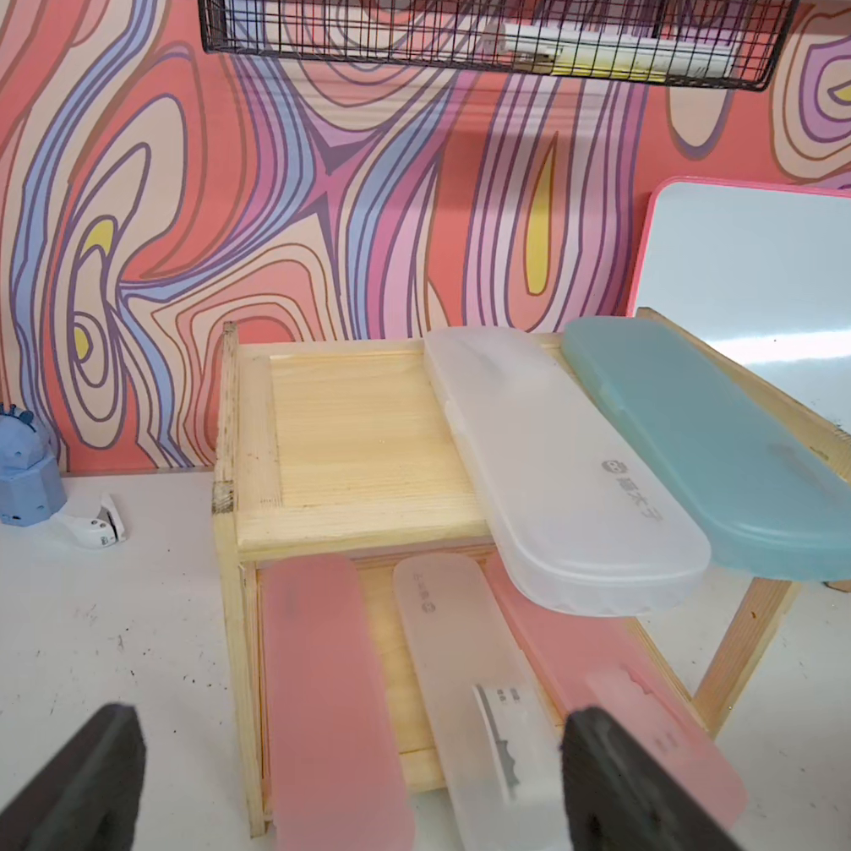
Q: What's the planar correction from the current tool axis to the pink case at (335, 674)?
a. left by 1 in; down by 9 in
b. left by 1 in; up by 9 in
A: a. left by 1 in; down by 9 in
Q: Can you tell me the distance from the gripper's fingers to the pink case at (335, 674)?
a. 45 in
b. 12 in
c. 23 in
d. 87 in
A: b. 12 in
